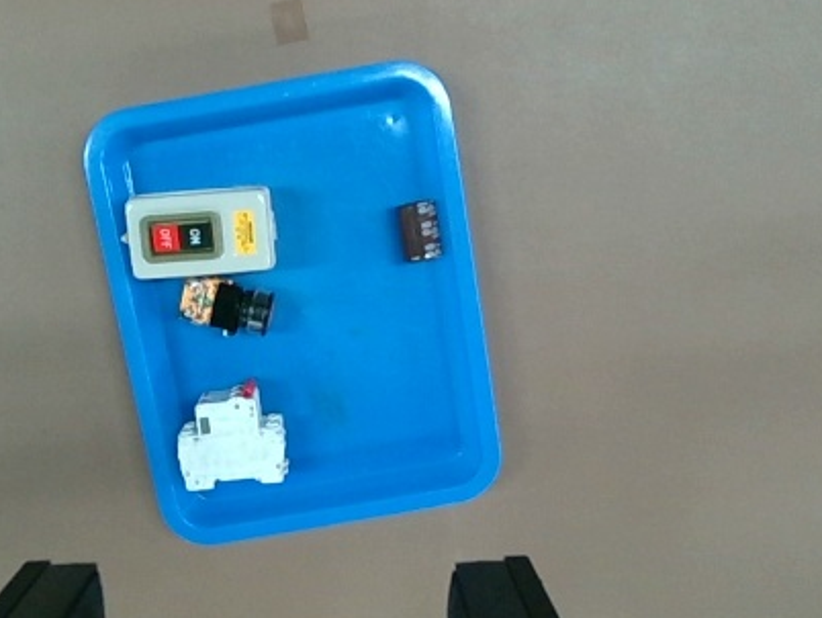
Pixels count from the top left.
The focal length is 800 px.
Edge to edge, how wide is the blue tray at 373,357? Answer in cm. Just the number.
26.5

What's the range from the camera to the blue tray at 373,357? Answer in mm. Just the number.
619

